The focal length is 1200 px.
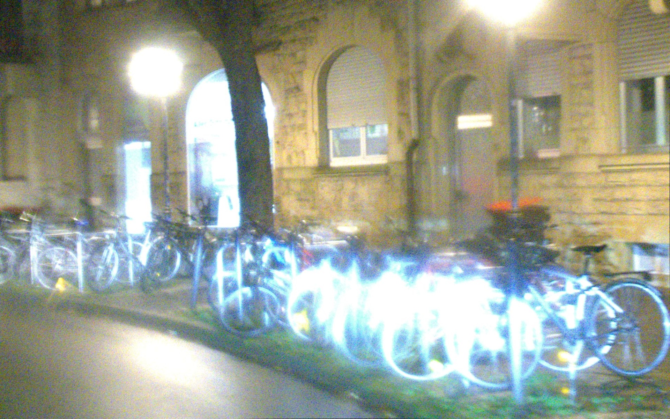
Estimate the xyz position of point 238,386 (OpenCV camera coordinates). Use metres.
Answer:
(-0.75, 1.43, 9.54)

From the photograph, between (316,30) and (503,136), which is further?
(316,30)

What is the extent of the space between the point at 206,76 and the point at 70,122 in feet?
15.7

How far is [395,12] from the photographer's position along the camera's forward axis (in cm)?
1923

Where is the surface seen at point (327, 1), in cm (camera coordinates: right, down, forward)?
(-9, -354, 2090)

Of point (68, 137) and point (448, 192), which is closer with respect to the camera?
point (448, 192)

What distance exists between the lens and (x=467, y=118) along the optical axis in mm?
18388

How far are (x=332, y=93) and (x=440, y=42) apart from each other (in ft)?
10.5

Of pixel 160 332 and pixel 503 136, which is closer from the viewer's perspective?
pixel 160 332

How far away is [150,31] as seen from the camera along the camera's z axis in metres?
25.1

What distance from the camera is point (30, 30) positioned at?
89.7 feet

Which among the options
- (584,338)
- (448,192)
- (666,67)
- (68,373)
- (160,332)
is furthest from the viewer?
(448,192)

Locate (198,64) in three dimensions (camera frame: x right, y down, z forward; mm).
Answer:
(-2658, -2772, 23692)

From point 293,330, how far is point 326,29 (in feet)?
34.8

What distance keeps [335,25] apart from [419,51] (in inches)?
96.1

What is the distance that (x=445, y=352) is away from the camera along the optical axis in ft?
29.2

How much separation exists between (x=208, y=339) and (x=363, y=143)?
8.37 metres

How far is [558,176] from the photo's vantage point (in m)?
16.3

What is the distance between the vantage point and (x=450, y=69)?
18.3 m

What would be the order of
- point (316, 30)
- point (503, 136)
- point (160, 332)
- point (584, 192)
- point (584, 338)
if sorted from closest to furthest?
point (584, 338), point (160, 332), point (584, 192), point (503, 136), point (316, 30)

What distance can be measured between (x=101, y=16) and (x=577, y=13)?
45.4 ft

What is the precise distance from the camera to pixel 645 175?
1479cm

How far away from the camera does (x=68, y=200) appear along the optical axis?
2727 cm
